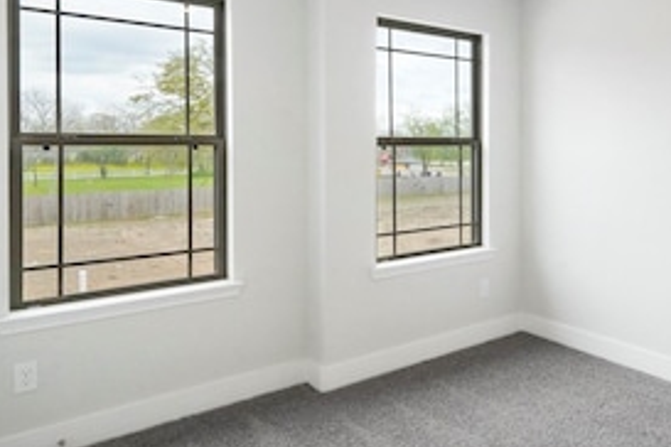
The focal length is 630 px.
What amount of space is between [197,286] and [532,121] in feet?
7.72

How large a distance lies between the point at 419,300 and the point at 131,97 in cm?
197

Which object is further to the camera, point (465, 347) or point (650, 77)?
point (465, 347)

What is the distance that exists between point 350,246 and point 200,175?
2.90 feet

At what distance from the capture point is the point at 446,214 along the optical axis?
4.24 meters

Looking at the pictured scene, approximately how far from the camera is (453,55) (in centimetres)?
413

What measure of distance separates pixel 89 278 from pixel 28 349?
368 mm

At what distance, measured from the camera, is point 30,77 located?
3.13 m

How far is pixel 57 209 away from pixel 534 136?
9.18ft

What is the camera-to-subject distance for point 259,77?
354 centimetres

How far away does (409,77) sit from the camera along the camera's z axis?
3.99m

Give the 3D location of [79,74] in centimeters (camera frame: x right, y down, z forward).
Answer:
(-112, -71, 322)

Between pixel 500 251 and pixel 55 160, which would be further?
pixel 500 251

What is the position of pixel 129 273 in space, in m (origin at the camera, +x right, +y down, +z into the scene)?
(-0.93, 0.21, 3.44)

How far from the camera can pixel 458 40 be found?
4120 mm

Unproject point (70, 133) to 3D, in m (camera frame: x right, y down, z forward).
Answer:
(-1.14, -0.44, 3.22)

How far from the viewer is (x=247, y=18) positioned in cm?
346

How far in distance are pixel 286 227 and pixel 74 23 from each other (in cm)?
142

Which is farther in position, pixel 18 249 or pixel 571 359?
pixel 571 359

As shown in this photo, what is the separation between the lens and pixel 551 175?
410 centimetres

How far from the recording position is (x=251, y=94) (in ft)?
11.6
